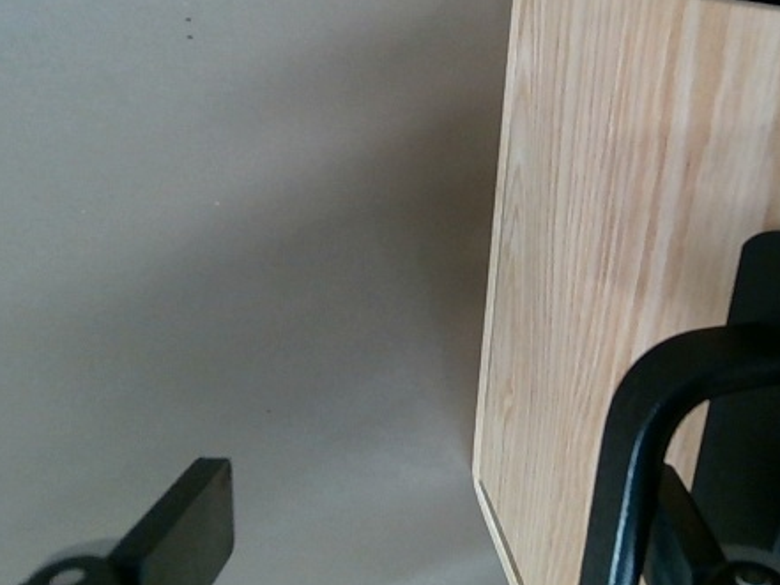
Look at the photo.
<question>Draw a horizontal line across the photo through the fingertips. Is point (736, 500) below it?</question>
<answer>Yes.</answer>
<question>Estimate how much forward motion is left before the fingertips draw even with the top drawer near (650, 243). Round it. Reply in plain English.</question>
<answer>The approach-axis offset between the TCP and the top drawer near (650, 243) is 6 centimetres.</answer>
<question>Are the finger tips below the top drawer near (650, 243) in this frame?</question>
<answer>Yes.</answer>
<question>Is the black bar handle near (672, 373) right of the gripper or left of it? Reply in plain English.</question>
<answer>With the gripper as reference, the black bar handle near (672, 373) sits to the right.</answer>
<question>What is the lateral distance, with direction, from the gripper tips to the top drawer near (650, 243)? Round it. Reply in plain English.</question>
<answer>Taken left-right from the claw, the top drawer near (650, 243) is located 7 centimetres right.</answer>
